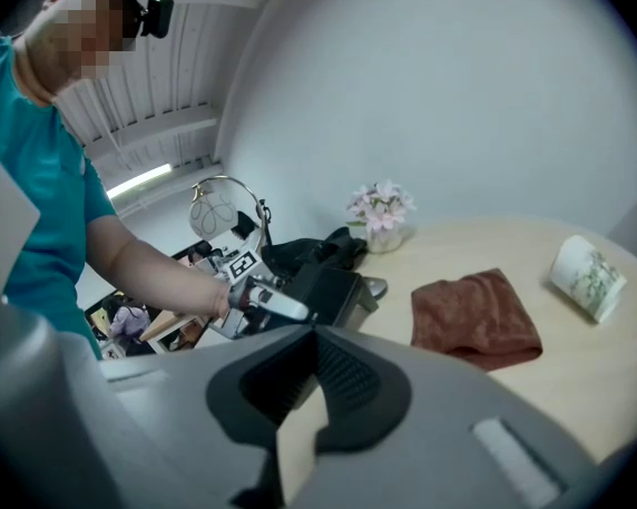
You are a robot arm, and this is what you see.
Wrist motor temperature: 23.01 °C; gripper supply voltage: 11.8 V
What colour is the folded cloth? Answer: The folded cloth is brown.
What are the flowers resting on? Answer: The flowers are on a light wooden table.
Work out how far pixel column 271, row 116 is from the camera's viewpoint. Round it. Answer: Roughly 4 feet
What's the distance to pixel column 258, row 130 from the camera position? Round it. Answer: Roughly 5 feet
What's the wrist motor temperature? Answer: The wrist motor temperature is 23.01 °C.
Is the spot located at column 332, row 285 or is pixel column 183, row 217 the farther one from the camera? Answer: Pixel column 183, row 217
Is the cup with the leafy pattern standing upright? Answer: No, the cup with the leafy pattern is lying on its side.
